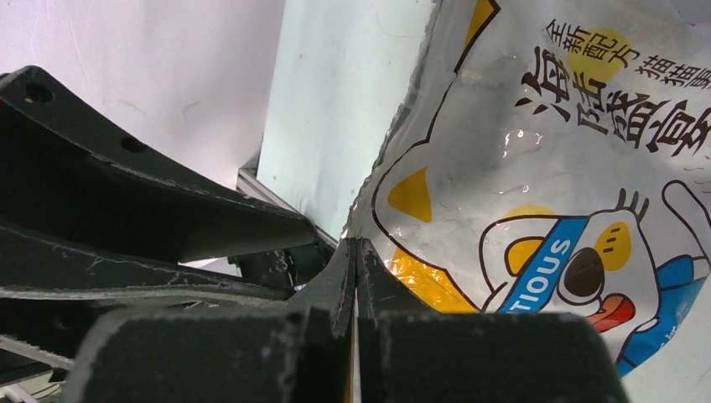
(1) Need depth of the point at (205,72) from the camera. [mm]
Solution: Around 648 mm
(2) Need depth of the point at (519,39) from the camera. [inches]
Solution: Around 5 in
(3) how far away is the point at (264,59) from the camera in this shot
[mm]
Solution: Around 703 mm
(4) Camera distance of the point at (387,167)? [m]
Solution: Around 0.14 m
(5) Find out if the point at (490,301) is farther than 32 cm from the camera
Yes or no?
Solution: No
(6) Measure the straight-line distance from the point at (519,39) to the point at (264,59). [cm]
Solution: Around 67 cm
